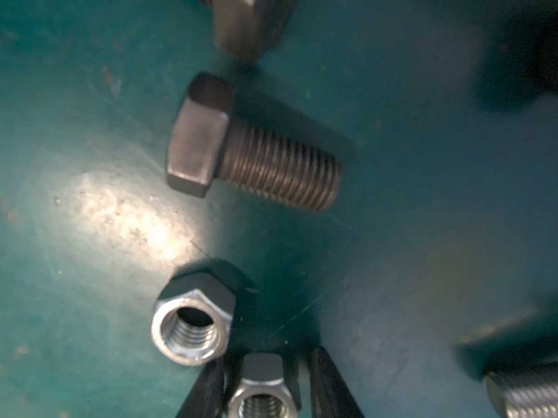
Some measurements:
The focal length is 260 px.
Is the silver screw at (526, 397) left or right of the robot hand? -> right
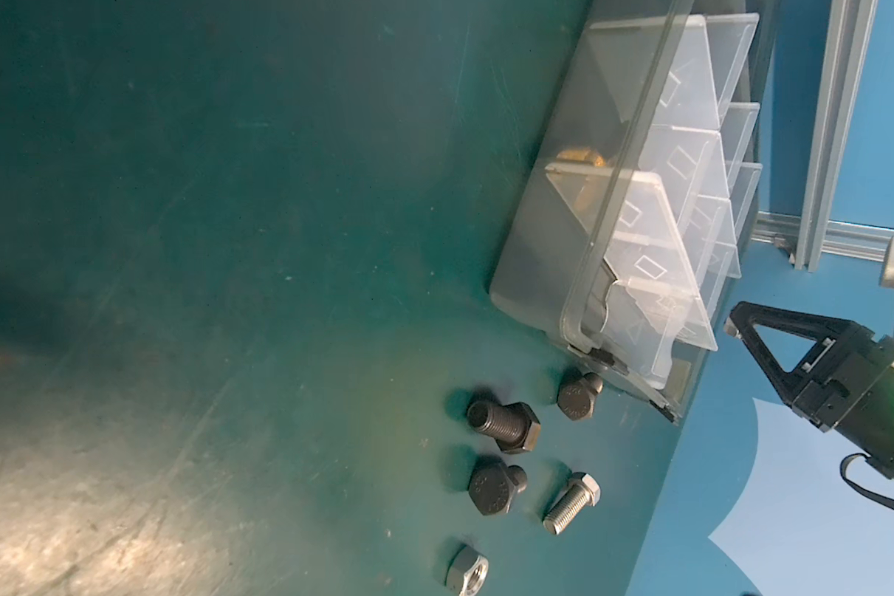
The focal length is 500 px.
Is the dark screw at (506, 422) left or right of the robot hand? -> right
